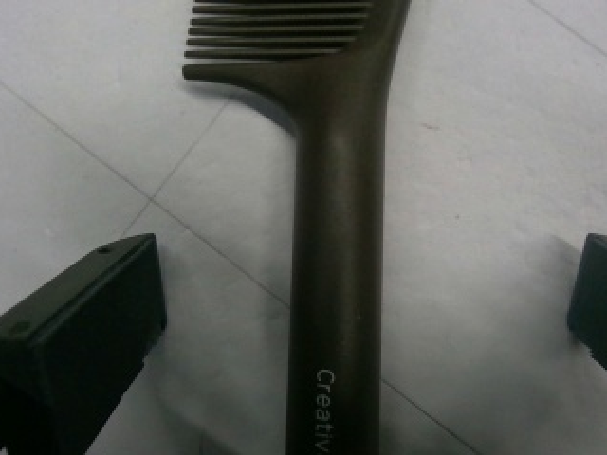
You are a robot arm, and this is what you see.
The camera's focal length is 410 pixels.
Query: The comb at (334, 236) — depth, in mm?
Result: 79
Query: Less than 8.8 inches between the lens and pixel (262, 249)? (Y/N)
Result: Y
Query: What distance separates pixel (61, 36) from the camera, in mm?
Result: 103
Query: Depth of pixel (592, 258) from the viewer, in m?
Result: 0.07
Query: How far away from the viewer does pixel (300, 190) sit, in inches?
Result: 3
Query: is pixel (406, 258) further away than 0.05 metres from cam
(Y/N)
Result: Y
